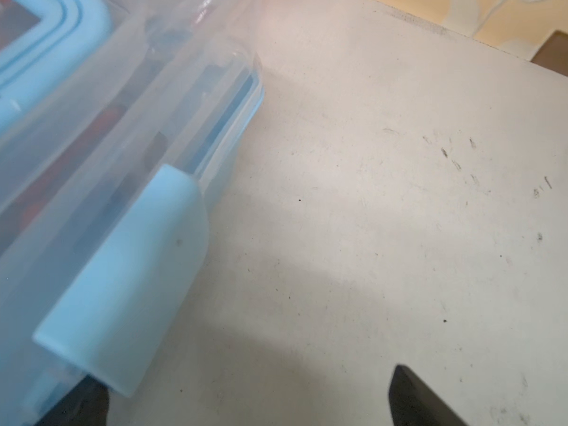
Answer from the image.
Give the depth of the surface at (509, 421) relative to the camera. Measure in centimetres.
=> Around 20.3 cm.
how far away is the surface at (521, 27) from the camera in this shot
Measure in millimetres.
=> Around 439 mm.
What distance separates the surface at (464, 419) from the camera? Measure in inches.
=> Around 7.7 in.
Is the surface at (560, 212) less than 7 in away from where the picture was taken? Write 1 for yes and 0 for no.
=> 0
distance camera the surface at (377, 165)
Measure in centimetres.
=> Around 27.8 cm.
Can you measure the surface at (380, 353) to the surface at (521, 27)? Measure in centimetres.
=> Around 44.6 cm.
